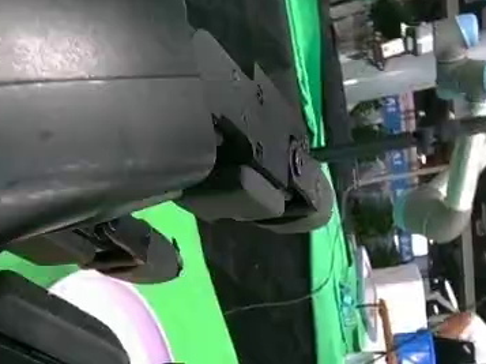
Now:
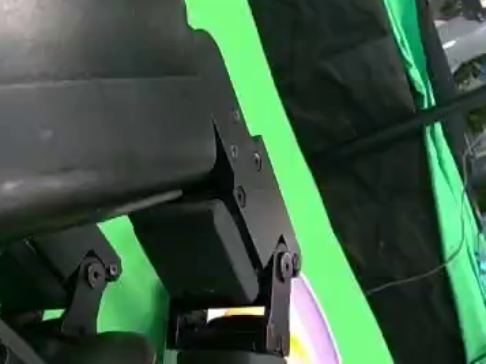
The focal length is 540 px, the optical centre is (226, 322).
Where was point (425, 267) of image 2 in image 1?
[292, 295]
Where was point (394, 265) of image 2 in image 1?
[265, 287]
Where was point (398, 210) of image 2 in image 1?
[275, 237]
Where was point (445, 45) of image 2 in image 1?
[347, 82]
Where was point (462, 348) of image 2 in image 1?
out of view
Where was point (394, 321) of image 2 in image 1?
[257, 340]
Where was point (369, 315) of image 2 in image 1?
[227, 342]
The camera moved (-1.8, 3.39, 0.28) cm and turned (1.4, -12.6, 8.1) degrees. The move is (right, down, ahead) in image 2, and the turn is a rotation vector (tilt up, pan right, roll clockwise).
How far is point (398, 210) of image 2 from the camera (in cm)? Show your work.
Same point in image 1: (275, 237)
Lens distortion: small
Corrected for the turn = (275, 237) rotated by (-1.4, 12.6, -8.1) degrees = (386, 232)
Parallax in y = 232 − 210 = 22 px
Pixels from centre = 232 − 322 = -90 px
Depth = (focal length × move down − pixels from centre × move ahead) ÷ parallax = (540 × 3.39 − (-90) × 0.28) ÷ 22 = (1830.6 − (-25.2)) ÷ 22 = 1855.8 ÷ 22 = 84.4 cm
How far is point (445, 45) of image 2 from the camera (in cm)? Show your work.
Same point in image 1: (347, 82)
Lens distortion: too large to triangulate
Depth ≈ 143.3 cm
